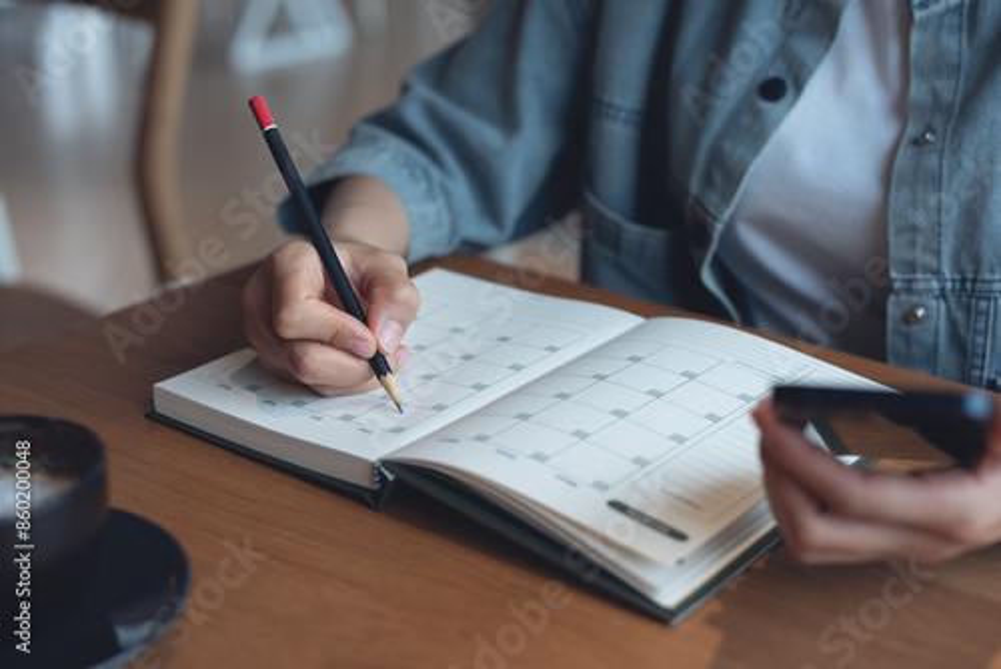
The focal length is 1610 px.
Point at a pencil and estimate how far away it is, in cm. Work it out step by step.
Pixel: (319, 237)
Edge pixels: (255, 97), (399, 409)
Apparent size = √((399 − 255)² + (409 − 97)²) = 344 px
Physical size ≈ 15.6 cm
Depth = focal length × physical size / apparent size = 1610 × 15.6 / 344 = 73.0 cm
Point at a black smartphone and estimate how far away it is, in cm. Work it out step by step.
Pixel: (901, 409)
Edge pixels: (773, 395), (987, 425)
Apparent size = √((987 − 773)² + (425 − 395)²) = 216 px
Physical size ≈ 7.6 cm
Depth = focal length × physical size / apparent size = 1610 × 7.6 / 216 = 56.6 cm
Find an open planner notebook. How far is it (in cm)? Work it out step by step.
Pixel: (543, 433)
Edge pixels: (159, 385), (873, 385)
Apparent size = 873 − 159 = 714 px
Physical size ≈ 30.2 cm
Depth = focal length × physical size / apparent size = 1610 × 30.2 / 714 = 68.1 cm
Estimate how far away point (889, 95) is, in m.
0.86
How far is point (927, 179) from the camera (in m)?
0.83
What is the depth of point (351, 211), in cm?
87.9
